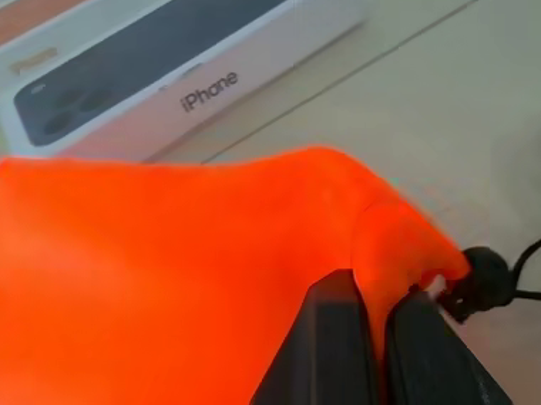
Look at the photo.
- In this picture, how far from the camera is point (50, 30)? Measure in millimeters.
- The depth is 363mm.
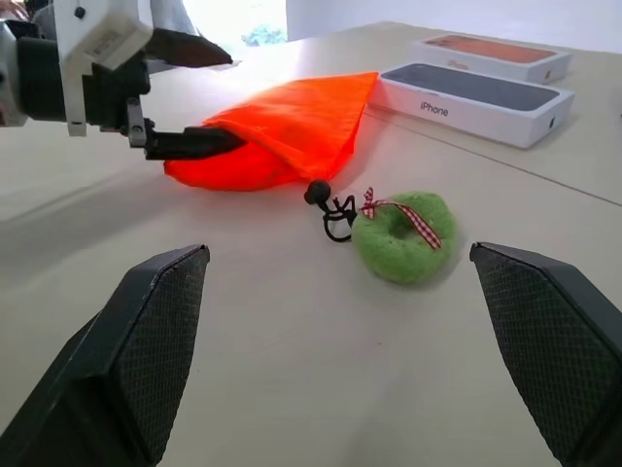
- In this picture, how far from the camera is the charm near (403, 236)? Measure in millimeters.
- The depth is 218mm.
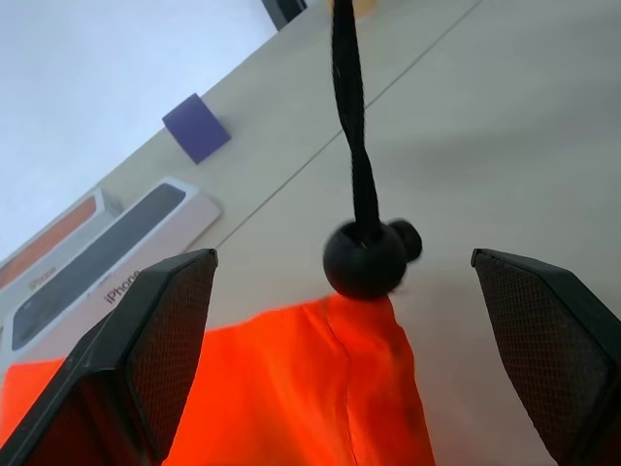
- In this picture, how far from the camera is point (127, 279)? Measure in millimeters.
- The depth is 272mm.
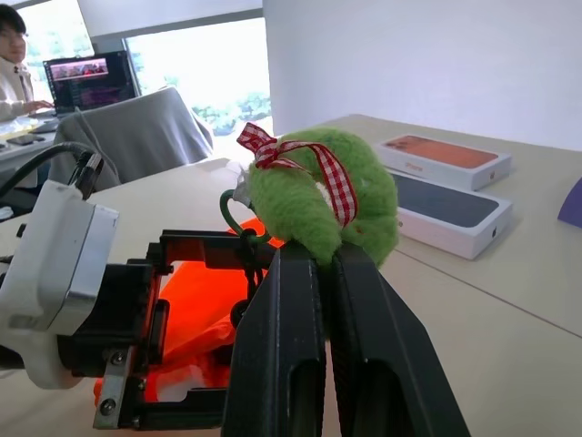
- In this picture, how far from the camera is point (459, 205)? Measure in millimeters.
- The depth is 372mm.
